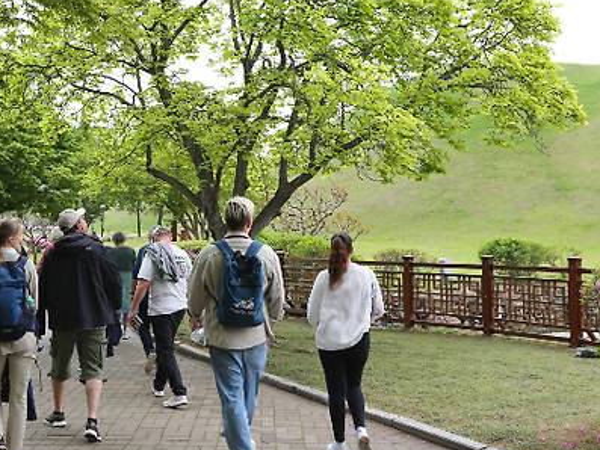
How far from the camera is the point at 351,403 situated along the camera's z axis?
6597 millimetres

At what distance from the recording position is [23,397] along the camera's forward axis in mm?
6083

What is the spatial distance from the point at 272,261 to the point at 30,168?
31.2m

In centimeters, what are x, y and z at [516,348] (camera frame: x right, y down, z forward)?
(343, 196, 1368)

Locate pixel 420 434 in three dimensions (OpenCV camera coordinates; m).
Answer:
(1.05, 1.82, 7.46)

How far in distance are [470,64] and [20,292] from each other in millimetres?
9884

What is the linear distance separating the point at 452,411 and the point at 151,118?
7.20m

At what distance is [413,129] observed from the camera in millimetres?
12598

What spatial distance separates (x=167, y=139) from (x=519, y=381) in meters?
7.14

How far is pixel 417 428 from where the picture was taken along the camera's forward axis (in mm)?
7536

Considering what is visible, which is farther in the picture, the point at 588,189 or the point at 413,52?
the point at 588,189

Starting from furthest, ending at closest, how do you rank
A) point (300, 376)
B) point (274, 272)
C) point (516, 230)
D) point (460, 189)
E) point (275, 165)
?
point (460, 189)
point (516, 230)
point (275, 165)
point (300, 376)
point (274, 272)

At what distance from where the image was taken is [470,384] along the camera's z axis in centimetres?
1003

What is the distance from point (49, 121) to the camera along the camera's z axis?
15744mm

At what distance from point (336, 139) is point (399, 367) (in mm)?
3876

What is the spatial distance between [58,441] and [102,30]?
4.31 metres

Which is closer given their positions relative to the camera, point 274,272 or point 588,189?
point 274,272

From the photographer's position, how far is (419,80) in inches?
549

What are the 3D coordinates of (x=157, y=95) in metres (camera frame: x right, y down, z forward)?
(-2.49, -2.27, 14.57)

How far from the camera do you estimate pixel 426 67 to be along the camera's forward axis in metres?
14.1

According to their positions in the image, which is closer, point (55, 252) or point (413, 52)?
point (55, 252)

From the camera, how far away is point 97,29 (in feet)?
28.4

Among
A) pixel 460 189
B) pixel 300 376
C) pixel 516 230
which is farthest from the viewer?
pixel 460 189
